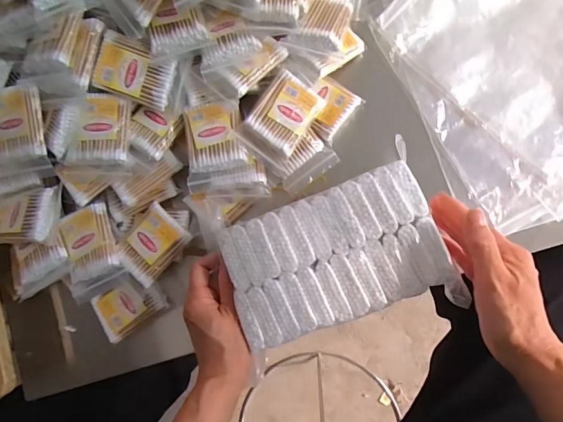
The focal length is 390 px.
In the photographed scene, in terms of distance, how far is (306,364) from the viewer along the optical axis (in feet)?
2.74

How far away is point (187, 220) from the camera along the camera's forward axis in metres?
0.42

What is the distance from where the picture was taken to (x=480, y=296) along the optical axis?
293 millimetres

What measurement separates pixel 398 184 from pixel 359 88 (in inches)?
5.87

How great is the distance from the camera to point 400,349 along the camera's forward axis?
32.32 inches

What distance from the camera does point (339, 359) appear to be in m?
0.83

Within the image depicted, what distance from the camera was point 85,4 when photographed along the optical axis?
374 millimetres

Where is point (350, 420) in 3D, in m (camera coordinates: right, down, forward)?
(0.143, 0.438, 0.808)

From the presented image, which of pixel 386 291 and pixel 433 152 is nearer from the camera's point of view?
pixel 386 291

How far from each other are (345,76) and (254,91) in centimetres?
10.9

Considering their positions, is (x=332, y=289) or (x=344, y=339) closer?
(x=332, y=289)

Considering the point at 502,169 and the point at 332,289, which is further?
the point at 502,169

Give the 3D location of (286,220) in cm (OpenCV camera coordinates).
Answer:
(0.4, 0.9, 35.0)

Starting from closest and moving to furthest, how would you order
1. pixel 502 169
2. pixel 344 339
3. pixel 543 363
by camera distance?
1. pixel 543 363
2. pixel 502 169
3. pixel 344 339

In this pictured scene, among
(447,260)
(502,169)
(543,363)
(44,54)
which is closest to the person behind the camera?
(543,363)

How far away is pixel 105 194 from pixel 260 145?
0.574 feet

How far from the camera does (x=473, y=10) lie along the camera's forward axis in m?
0.41

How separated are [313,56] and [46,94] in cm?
26.8

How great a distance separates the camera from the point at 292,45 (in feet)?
1.28

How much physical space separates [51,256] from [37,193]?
0.220 feet

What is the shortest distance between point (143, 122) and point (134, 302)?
19.0 centimetres

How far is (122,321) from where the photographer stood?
0.41 metres

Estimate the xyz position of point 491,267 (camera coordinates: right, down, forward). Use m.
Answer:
(0.155, 0.042, 0.286)
